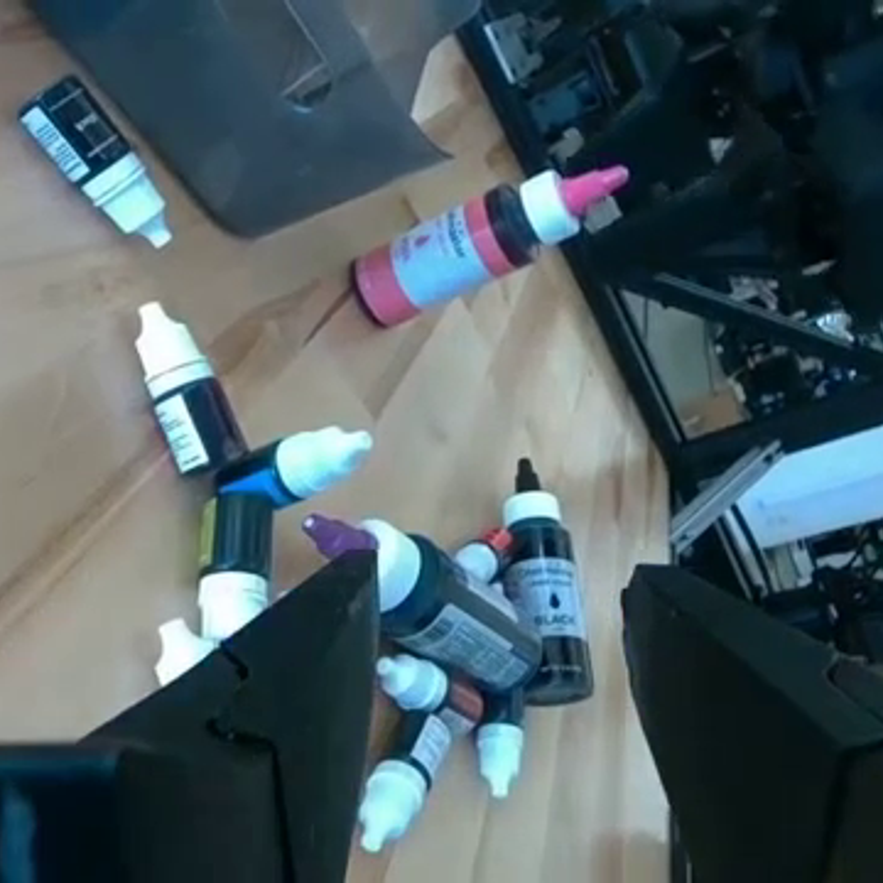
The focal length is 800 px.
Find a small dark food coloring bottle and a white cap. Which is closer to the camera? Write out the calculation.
Small dark food coloring bottle: at (197, 420), depth ≈ 17.8 cm
White cap: at (504, 737), depth ≈ 24.7 cm
Depths: 17.8 < 24.7
Closer to the camera: small dark food coloring bottle
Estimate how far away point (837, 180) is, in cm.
24.7
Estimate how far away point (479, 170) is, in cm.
47.1
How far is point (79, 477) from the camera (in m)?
0.159
